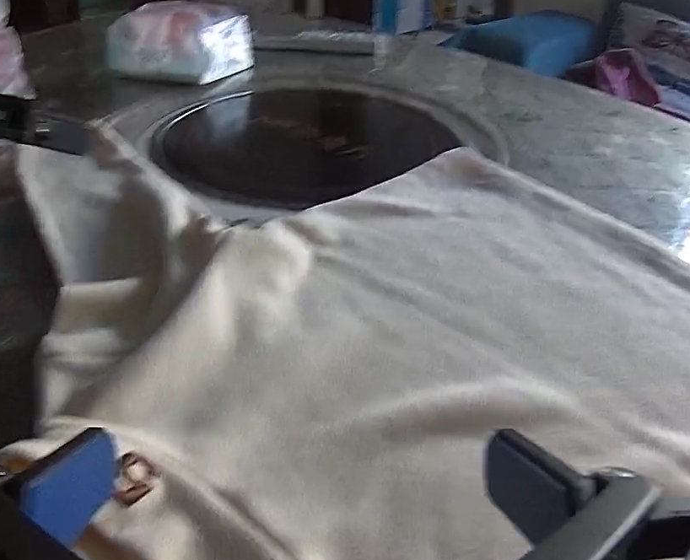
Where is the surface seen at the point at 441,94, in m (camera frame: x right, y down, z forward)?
(0.092, -0.174, 0.566)

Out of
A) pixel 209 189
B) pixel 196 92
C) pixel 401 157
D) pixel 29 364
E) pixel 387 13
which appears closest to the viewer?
pixel 29 364

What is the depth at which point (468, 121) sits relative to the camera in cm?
51.0

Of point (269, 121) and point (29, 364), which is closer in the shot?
point (29, 364)

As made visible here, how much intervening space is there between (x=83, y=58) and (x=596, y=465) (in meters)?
0.674

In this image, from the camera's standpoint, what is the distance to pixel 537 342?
0.265m

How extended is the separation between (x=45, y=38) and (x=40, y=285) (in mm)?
629

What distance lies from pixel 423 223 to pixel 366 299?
0.080 metres

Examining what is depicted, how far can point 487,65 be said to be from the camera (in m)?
0.673

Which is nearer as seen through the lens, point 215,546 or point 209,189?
point 215,546

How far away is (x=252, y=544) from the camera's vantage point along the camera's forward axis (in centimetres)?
17.0

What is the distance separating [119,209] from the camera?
34.7cm

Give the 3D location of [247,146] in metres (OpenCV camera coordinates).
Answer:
(-0.071, -0.099, 0.451)

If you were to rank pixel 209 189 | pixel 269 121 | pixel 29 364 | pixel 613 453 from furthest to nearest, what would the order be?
1. pixel 269 121
2. pixel 209 189
3. pixel 29 364
4. pixel 613 453

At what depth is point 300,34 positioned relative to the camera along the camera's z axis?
684 mm

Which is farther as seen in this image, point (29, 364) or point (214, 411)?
point (29, 364)

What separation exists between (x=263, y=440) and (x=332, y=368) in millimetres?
47

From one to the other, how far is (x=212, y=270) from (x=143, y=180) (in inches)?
5.17

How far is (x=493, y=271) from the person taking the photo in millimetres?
310

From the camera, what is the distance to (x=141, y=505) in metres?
0.177

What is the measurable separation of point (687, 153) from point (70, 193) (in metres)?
0.502

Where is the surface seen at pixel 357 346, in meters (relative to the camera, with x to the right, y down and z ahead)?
(0.005, 0.027, 0.258)

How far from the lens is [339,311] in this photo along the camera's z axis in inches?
10.90
